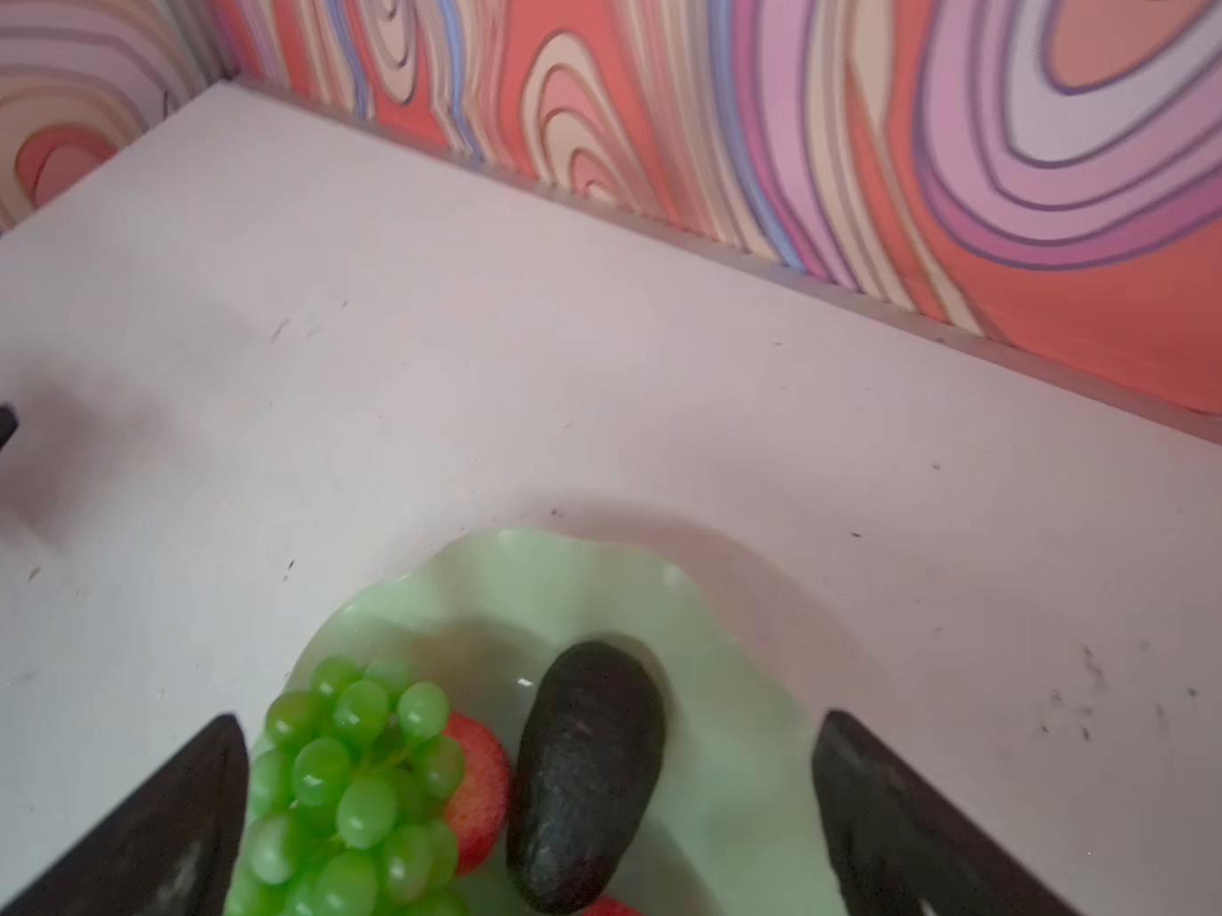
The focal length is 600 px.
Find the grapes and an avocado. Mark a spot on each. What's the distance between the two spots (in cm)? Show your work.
Grapes: pixel (359, 794), depth ≈ 18.8 cm
Avocado: pixel (585, 775), depth ≈ 22.3 cm
Offset across the image ≈ 7.5 cm
Depth offset = 22.3 - 18.8 = 3.5 cm
Straight-line distance = sqrt(offset across the image^2 + depth offset^2) = sqrt(7.5^2 + 3.5^2) = 8.3 cm
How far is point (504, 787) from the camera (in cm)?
24.3
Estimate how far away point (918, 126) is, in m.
0.34
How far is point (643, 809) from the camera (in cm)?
22.6
